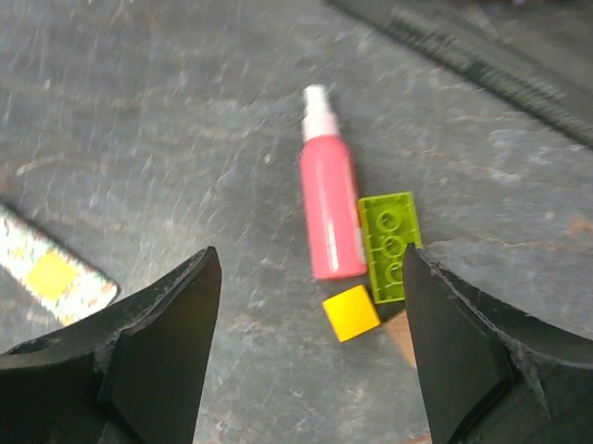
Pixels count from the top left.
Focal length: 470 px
[request] Along the camera's axes, how far is it from the green brick near [388, 229] to the yellow block near [352, 313] in each of left/right, up/down and forward/back?
[reply] 0.9 in to the left, 1.9 in down and 0.6 in back
[request] Is the 0.5 in opening of the gripper too small for the yellow block near [352, 313]?
[reply] yes
[request] what's the camera-frame offset from the yellow block near [352, 313] to the pink tube near [331, 204] (left/right, up/down, forward/back)?
[reply] 0.5 in to the left, 2.5 in up and 0.4 in forward
